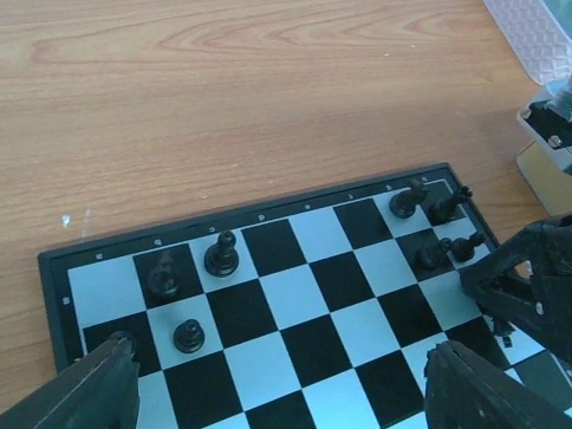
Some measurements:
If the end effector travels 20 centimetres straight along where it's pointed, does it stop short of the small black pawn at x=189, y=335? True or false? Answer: false
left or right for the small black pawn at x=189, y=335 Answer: Left for the small black pawn at x=189, y=335.
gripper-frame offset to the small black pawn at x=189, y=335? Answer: Move 4.4 centimetres left, 8.0 centimetres down and 10.4 centimetres forward.
